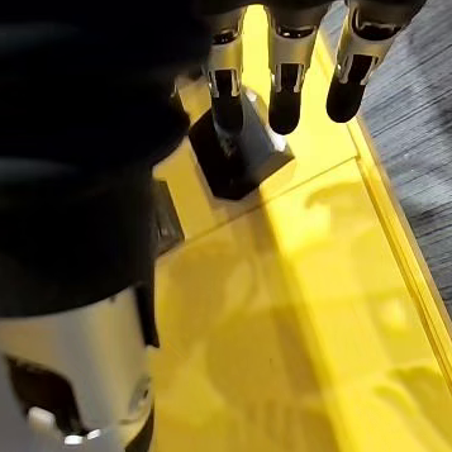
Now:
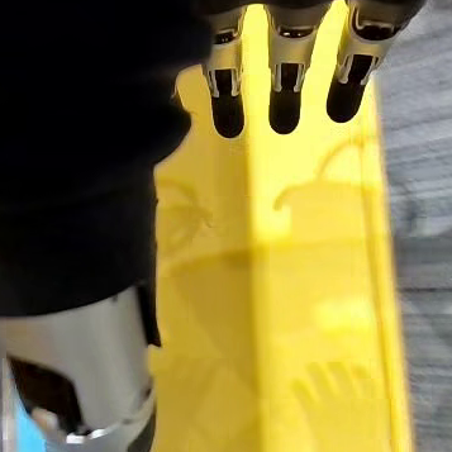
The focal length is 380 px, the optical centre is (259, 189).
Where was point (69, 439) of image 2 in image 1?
on the gripper
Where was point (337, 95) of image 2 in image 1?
on the gripper
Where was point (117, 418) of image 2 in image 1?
on the gripper
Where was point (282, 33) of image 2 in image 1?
on the gripper
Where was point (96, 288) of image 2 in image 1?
on the gripper
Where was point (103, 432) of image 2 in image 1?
on the gripper
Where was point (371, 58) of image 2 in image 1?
on the gripper
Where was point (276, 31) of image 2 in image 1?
on the gripper
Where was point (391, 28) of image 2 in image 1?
on the gripper
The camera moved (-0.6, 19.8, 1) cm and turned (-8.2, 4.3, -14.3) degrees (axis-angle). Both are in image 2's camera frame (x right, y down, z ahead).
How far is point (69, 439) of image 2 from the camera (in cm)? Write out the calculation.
Same point in image 1: it moves with the camera, so can't triangulate
Depth ≈ 6.2 cm
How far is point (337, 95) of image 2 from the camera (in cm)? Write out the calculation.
Same point in image 1: it moves with the camera, so can't triangulate
Depth ≈ 15.1 cm
